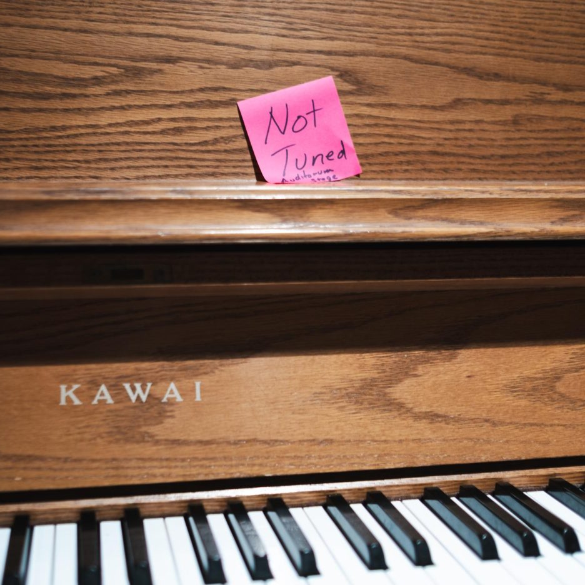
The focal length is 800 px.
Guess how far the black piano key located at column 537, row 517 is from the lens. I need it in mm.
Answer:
Somewhere near 546 mm.
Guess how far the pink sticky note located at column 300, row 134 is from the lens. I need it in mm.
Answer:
Somewhere near 614 mm.
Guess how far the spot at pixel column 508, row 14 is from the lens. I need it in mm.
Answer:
Somewhere near 654 mm.
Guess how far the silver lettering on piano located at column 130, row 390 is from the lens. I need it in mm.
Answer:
Somewhere near 550 mm.
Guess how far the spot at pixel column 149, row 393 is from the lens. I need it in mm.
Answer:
Somewhere near 552 mm.
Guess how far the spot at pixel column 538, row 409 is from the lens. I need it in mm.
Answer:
Somewhere near 591 mm.
